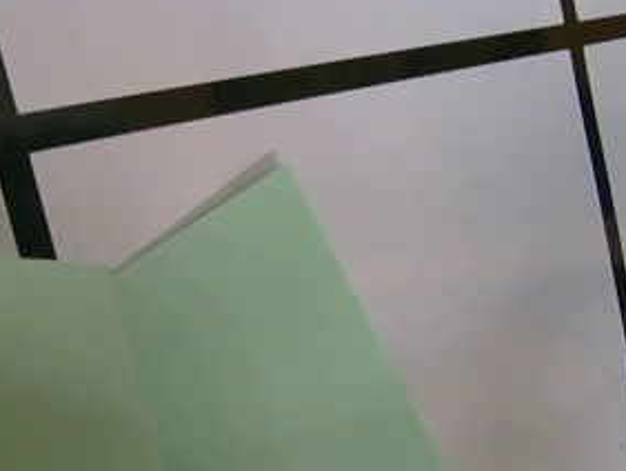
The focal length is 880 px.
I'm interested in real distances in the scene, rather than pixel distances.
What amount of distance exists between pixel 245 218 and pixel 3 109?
0.031 metres

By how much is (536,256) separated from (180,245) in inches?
2.52

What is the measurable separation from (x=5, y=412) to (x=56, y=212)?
0.069ft

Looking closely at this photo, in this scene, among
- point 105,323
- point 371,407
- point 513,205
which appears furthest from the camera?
point 513,205

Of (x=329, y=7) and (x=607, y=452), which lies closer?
(x=329, y=7)

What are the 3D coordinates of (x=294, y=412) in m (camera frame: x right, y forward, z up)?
(-0.002, 0.106, -0.022)

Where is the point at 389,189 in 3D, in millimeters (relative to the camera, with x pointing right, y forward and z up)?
(10, 121, 6)

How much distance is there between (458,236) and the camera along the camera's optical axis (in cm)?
12.9

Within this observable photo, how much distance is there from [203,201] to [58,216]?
0.060 ft

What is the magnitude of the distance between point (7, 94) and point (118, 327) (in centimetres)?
2.7

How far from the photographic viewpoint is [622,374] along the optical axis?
6.01 inches

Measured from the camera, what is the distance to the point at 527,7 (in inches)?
5.71

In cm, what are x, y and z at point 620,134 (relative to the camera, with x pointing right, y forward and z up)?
(5.1, 15.9, 1.6)

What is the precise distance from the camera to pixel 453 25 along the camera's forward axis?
13.3 cm

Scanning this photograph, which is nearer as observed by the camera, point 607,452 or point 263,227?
point 263,227

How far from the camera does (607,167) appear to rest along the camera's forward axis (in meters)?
0.155

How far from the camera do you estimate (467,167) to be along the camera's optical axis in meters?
0.132

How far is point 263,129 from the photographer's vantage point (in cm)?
10.8

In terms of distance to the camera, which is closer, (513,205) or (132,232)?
(132,232)

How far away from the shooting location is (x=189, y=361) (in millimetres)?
98

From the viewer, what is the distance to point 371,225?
0.118 metres

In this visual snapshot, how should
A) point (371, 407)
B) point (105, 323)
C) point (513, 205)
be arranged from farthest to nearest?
1. point (513, 205)
2. point (371, 407)
3. point (105, 323)
